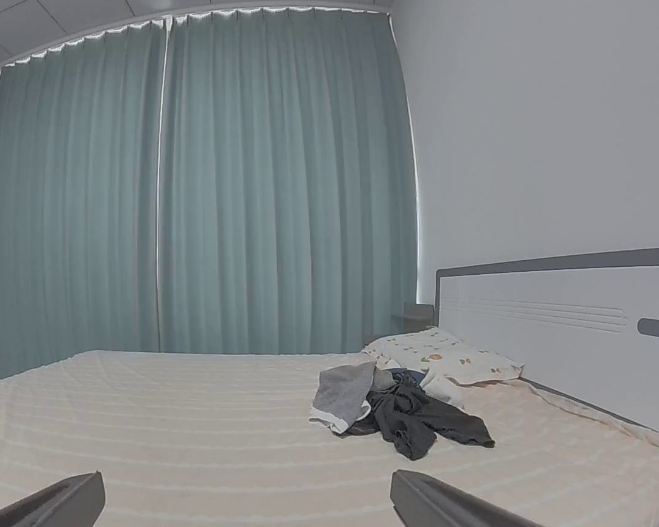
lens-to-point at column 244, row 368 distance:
4.2 feet.
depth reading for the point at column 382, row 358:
4.8 feet.
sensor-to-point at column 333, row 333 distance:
6.7 feet.
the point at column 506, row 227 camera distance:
4.3 feet.
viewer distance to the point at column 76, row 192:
5.8 feet.
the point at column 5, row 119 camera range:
5.5 feet.
